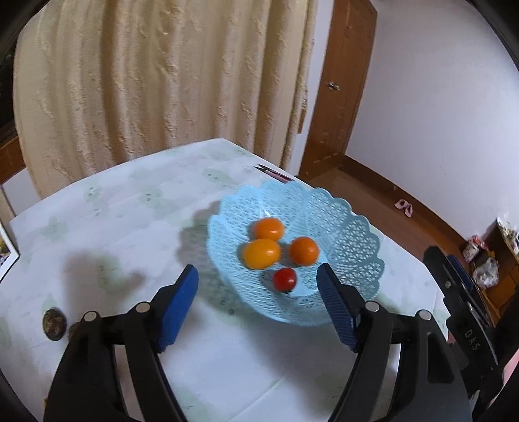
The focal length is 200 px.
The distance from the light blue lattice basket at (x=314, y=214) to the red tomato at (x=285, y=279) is 0.13 m.
